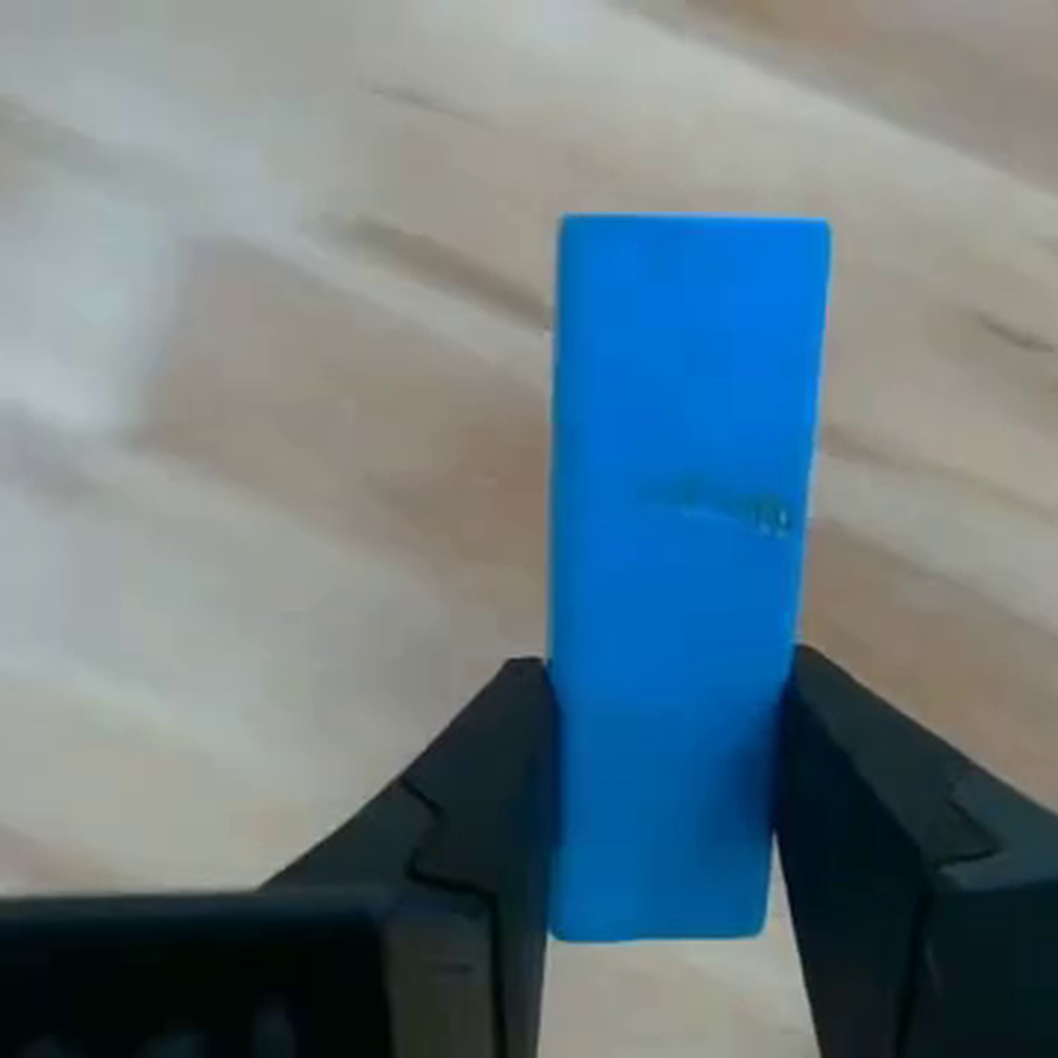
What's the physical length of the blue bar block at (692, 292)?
70 mm
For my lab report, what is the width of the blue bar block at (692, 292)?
23 mm
